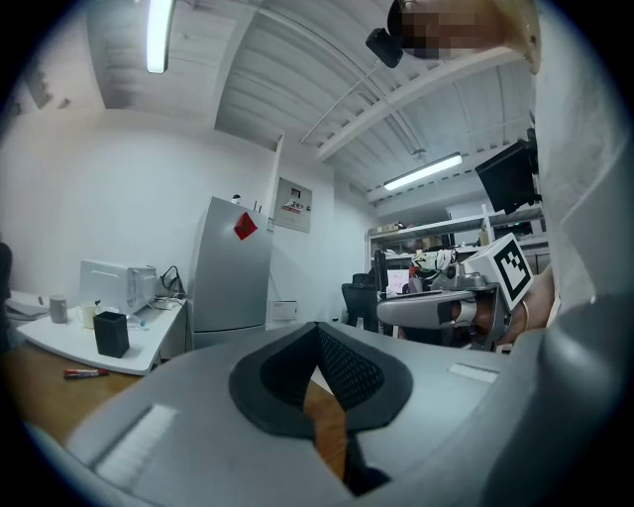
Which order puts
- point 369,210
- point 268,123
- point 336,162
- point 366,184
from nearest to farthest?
point 268,123
point 336,162
point 366,184
point 369,210

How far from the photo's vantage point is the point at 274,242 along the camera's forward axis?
150.8 centimetres

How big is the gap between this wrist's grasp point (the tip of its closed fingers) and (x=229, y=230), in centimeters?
98.4

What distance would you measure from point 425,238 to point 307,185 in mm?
2160

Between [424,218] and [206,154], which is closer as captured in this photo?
[206,154]

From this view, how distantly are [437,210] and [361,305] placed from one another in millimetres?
2904

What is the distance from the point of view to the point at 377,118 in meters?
1.280

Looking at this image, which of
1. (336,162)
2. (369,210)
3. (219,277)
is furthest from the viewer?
(369,210)

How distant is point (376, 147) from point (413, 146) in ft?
1.846

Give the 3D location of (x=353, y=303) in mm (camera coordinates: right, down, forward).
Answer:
(417, 595, 1651)

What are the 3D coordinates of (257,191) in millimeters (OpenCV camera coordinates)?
(-718, -728, 1649)

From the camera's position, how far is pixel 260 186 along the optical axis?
1.677 meters

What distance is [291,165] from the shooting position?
1.743m

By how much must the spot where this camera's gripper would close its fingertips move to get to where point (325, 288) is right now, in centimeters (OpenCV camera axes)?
(9.9, 41.5, 177.1)

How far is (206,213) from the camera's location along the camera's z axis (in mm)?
777

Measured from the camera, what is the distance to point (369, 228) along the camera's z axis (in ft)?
10.112

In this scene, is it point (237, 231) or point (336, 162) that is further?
point (336, 162)

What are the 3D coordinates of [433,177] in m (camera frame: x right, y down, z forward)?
(2.261, -1.453, 2.296)

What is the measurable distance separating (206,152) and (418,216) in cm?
412.0

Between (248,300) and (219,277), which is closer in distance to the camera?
(219,277)

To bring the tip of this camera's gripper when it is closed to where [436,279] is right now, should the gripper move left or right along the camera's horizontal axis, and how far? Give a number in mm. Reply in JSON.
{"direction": "right", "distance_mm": 731}

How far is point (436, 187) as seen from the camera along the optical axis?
2.419m

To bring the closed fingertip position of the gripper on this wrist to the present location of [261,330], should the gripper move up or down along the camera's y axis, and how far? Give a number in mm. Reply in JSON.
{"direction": "down", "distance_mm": 528}

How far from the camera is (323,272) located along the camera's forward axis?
1.884 meters

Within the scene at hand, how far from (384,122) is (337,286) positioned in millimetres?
2406

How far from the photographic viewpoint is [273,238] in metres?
1.504

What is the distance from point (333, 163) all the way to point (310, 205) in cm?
106.1
